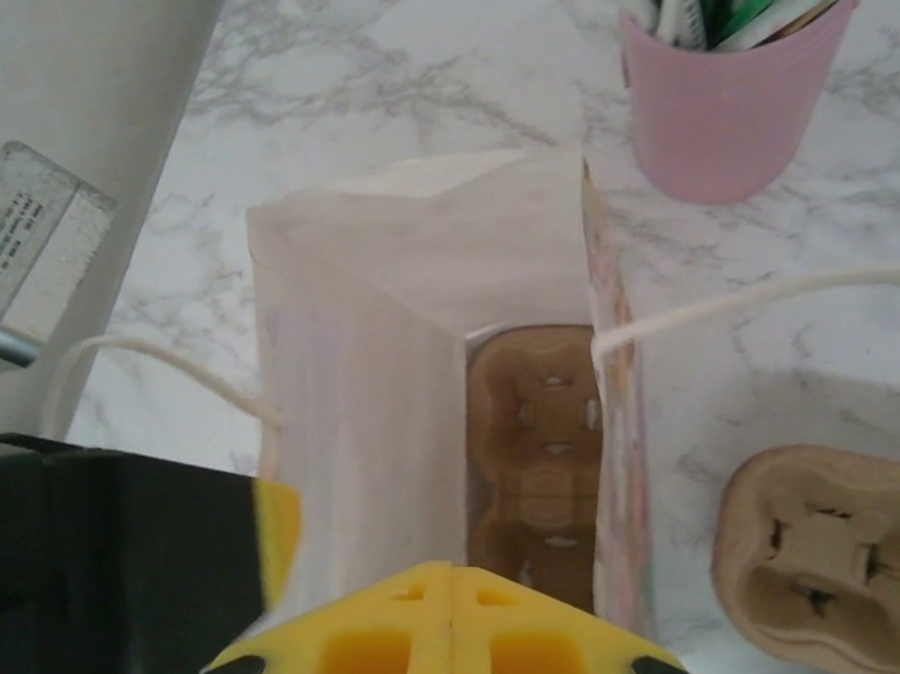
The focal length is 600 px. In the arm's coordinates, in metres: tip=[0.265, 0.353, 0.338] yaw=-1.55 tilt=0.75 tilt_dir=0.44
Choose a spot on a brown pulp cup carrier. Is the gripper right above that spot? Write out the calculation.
Brown pulp cup carrier: at (820, 557)
Going straight down, the gripper lands at: (628, 522)
Gap right in the picture ≈ 0.103 m
Gap up in the picture ≈ -0.017 m
Picture right, in the arm's axes = (cos(yaw), sin(yaw)) = (cos(-1.55), sin(-1.55)) = (0.021, -1.000)
Picture up, in the arm's axes = (-sin(yaw), cos(yaw)) = (1.000, 0.021)
Move = gap right × picture right + gap up × picture up = 0.103 × (0.021, -1.000) + (-0.017) × (1.000, 0.021) = (-0.015, -0.103) m
Target = tip + move = (0.265, 0.353) + (-0.015, -0.103) = (0.250, 0.250) m
Distance to move = √((-0.015)² + (-0.103)²) = 0.104 m
Lined up (within 0.02 m)? 0.104 ≥ 0.02, so no
